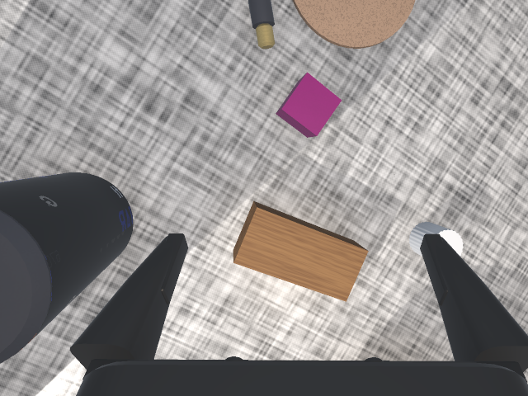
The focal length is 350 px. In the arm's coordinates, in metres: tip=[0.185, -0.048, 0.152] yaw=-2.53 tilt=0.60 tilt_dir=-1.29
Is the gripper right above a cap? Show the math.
Cap: pixel (434, 229)
Spot straight below the gripper: (267, 197)
Offset right in the picture: about 0.124 m
Offset up in the picture: about -0.026 m
Picture right, in the arm's axes = (cos(yaw), sin(yaw)) = (cos(-2.53), sin(-2.53)) = (-0.819, -0.574)
Picture up, in the arm's axes = (-sin(yaw), cos(yaw)) = (0.574, -0.819)
Move = offset right * picture right + offset up * picture up = 0.124 * (-0.819, -0.574) + (-0.026) * (0.574, -0.819) = (-0.116, -0.050) m
New position = tip + move = (0.185, -0.048) + (-0.116, -0.050) = (0.069, -0.098) m
Length of the move = sqrt((-0.116)^2 + (-0.050)^2) = 0.126 m
Lined up (within 0.02 m)? 0.126 >= 0.02, so no
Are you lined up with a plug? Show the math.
Plug: pixel (262, 21)
Spot straight below the gripper: (267, 197)
Offset right in the picture: about -0.003 m
Offset up in the picture: about 0.117 m
Picture right, in the arm's axes = (cos(yaw), sin(yaw)) = (cos(-2.53), sin(-2.53)) = (-0.819, -0.574)
Picture up, in the arm's axes = (-sin(yaw), cos(yaw)) = (0.574, -0.819)
Move = offset right * picture right + offset up * picture up = -0.003 * (-0.819, -0.574) + 0.117 * (0.574, -0.819) = (0.070, -0.094) m
New position = tip + move = (0.185, -0.048) + (0.070, -0.094) = (0.255, -0.142) m
Length of the move = sqrt(0.070^2 + (-0.094)^2) = 0.117 m
Lined up (within 0.02 m)? 0.117 >= 0.02, so no
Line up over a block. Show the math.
Block: pixel (299, 251)
Spot straight below the gripper: (267, 197)
Offset right in the picture: about 0.018 m
Offset up in the picture: about -0.034 m
Picture right, in the arm's axes = (cos(yaw), sin(yaw)) = (cos(-2.53), sin(-2.53)) = (-0.819, -0.574)
Picture up, in the arm's axes = (-sin(yaw), cos(yaw)) = (0.574, -0.819)
Move = offset right * picture right + offset up * picture up = 0.018 * (-0.819, -0.574) + (-0.034) * (0.574, -0.819) = (-0.034, 0.018) m
New position = tip + move = (0.185, -0.048) + (-0.034, 0.018) = (0.151, -0.030) m
Length of the move = sqrt((-0.034)^2 + 0.018^2) = 0.038 m
Lined up to begin with (within 0.02 m)? 0.038 >= 0.02, so no
